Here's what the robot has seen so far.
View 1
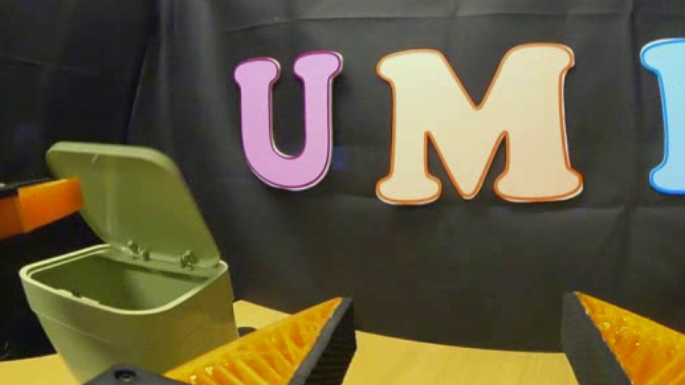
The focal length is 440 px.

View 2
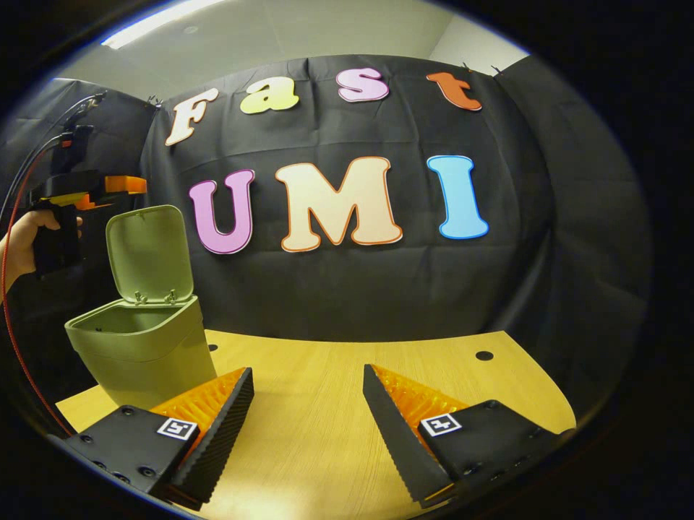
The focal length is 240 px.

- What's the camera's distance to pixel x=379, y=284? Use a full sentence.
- The scene depth at pixel x=379, y=284 is 65.4 centimeters.
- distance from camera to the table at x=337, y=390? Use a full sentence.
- Measured from the camera, the table at x=337, y=390 is 43.3 centimeters away.
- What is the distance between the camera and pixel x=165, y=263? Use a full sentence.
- The range from the camera to pixel x=165, y=263 is 33.7 centimeters.
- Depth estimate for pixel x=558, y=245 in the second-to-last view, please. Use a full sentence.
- The camera is separated from pixel x=558, y=245 in the second-to-last view by 61.5 centimeters.
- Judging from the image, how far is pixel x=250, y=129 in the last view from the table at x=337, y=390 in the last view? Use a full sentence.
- Taking depth into account, pixel x=250, y=129 in the last view and the table at x=337, y=390 in the last view are 92.9 centimeters apart.
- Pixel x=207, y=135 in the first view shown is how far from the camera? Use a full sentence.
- From where the picture was taken, pixel x=207, y=135 in the first view shown is about 93.3 centimeters away.
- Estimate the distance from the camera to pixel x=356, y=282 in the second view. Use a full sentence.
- Pixel x=356, y=282 in the second view appears at a camera distance of 66.1 centimeters.
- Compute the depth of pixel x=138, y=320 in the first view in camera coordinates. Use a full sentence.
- Pixel x=138, y=320 in the first view sits 32.5 centimeters from the camera.
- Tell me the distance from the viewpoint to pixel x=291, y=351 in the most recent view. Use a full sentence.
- Pixel x=291, y=351 in the most recent view is at a depth of 59.4 centimeters.
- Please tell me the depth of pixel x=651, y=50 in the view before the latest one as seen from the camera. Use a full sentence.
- In camera coordinates, pixel x=651, y=50 in the view before the latest one has a depth of 50.8 centimeters.
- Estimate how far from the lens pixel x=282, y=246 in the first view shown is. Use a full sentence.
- The distance between the camera and pixel x=282, y=246 in the first view shown comes out to 86.3 centimeters.
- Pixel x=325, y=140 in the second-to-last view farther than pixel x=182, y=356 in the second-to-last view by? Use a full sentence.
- Seen from the camera, pixel x=325, y=140 in the second-to-last view lies further off than pixel x=182, y=356 in the second-to-last view by about 41.7 centimeters.
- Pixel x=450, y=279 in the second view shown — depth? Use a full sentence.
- The depth of pixel x=450, y=279 in the second view shown is 63.0 centimeters.
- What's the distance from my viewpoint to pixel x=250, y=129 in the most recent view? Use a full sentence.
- In camera coordinates, pixel x=250, y=129 in the most recent view has a depth of 63.8 centimeters.
